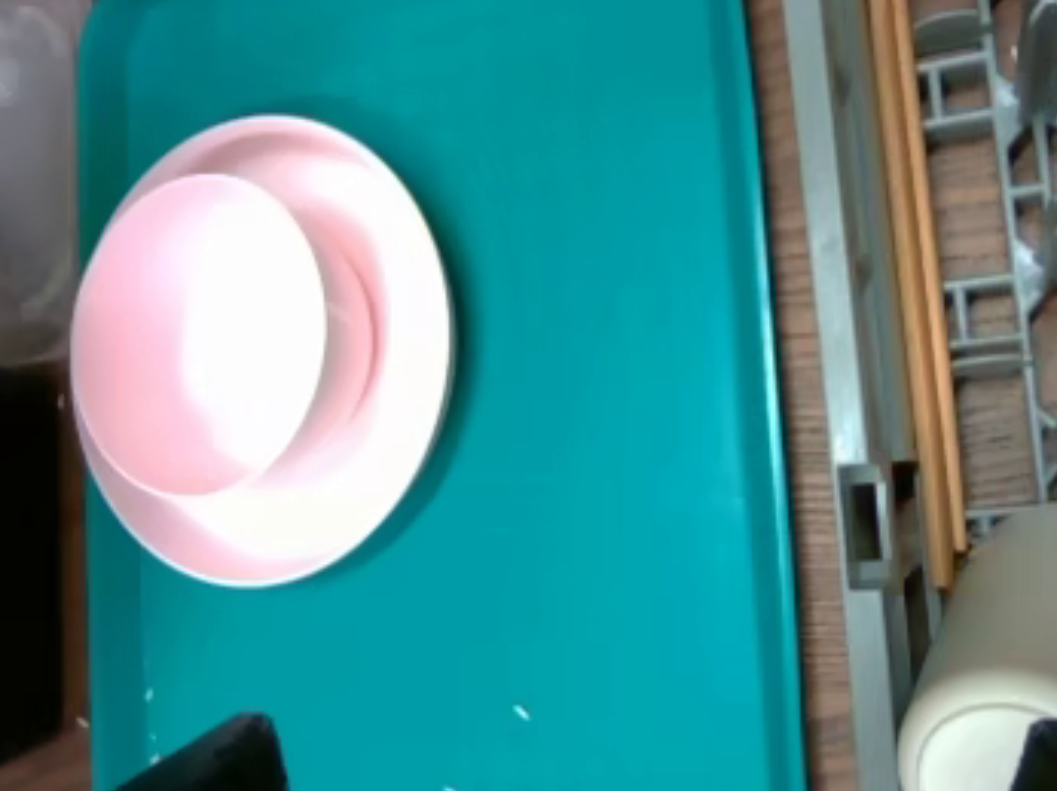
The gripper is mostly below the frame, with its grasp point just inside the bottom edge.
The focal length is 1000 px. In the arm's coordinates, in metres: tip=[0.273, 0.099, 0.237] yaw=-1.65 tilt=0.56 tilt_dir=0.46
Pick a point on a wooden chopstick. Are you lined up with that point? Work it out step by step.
Wooden chopstick: pixel (942, 545)
Spot straight below the gripper: (840, 586)
Offset right in the image ≈ 0.021 m
Offset up in the image ≈ 0.005 m
Image right, in the arm's axes = (cos(yaw), sin(yaw)) = (cos(-1.65), sin(-1.65)) = (-0.079, -0.997)
Image up, in the arm's axes = (-sin(yaw), cos(yaw)) = (0.997, -0.079)
Move = offset right · image right + offset up · image up = 0.021 · (-0.079, -0.997) + 0.005 · (0.997, -0.079) = (0.003, -0.021) m
Target = tip + move = (0.273, 0.099) + (0.003, -0.021) = (0.276, 0.078) m
Distance to move = √(0.003² + (-0.021)²) = 0.021 m
Lined up (within 0.02 m)? 0.021 ≥ 0.02, so no
